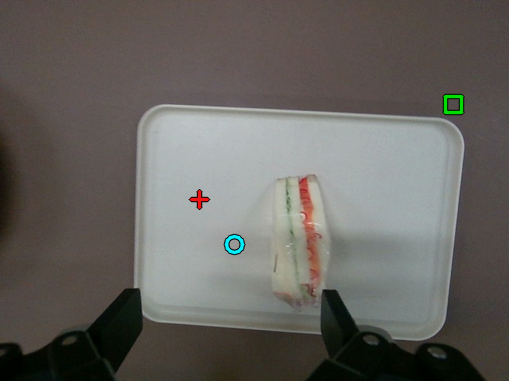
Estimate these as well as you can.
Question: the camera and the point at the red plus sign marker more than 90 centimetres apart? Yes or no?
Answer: no

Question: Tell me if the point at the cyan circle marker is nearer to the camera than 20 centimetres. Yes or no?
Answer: no

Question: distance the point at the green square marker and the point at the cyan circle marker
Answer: 30.2 centimetres

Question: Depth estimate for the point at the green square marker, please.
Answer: 35.2 centimetres

